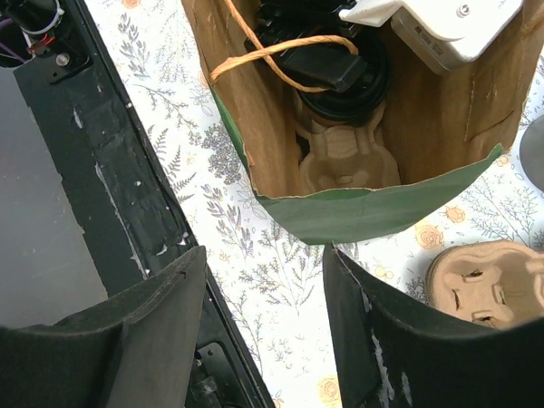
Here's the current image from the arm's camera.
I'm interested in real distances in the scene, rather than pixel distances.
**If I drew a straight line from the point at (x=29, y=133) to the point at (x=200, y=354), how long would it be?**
380 mm

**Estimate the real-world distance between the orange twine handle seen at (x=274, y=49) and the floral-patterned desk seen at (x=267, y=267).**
271 mm

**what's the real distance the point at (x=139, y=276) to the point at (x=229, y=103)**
309 mm

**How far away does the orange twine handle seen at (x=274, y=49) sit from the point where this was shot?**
201 mm

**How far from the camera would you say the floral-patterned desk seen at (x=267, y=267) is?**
418 mm

